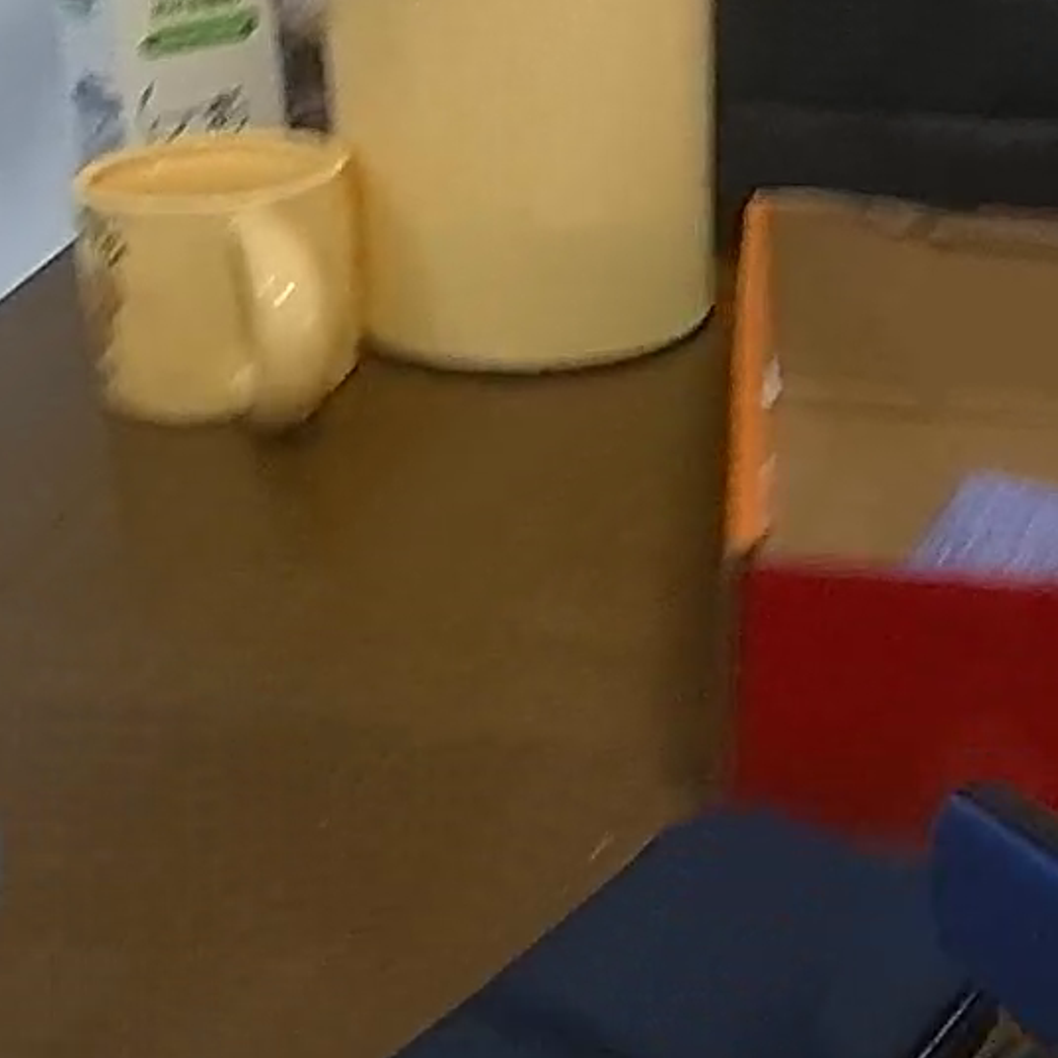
Question: To move the yellow mug toward the middle of the image, do I slide it right or left?
Answer: Right

Question: If the image were rotated by two quarter turns, would the yellow mug sit on the right or left?
Answer: Right

